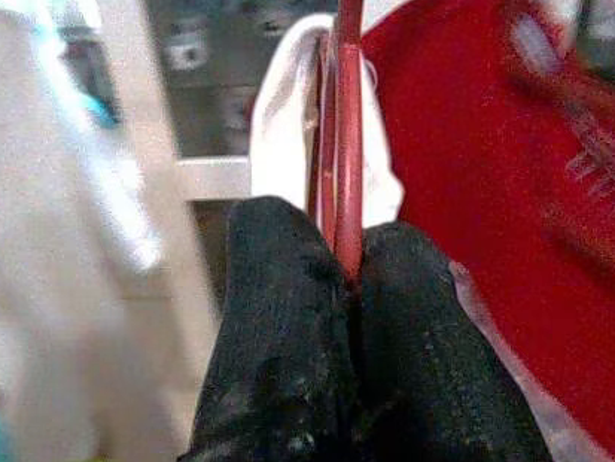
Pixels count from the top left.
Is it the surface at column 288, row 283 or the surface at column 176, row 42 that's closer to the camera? the surface at column 288, row 283
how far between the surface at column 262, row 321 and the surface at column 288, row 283 7 millimetres
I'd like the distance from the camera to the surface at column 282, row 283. 71 millimetres
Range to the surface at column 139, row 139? 775 millimetres
